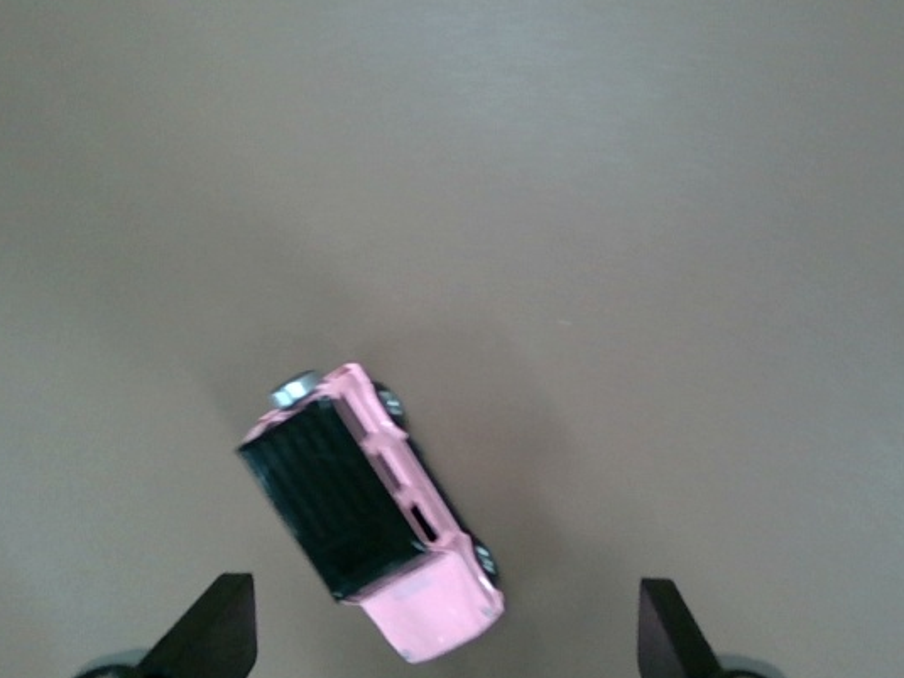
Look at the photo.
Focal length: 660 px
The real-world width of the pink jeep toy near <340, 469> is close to 5.9 cm.
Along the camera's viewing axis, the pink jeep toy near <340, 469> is 24.0 cm out.
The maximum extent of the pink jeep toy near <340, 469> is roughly 12.6 cm.
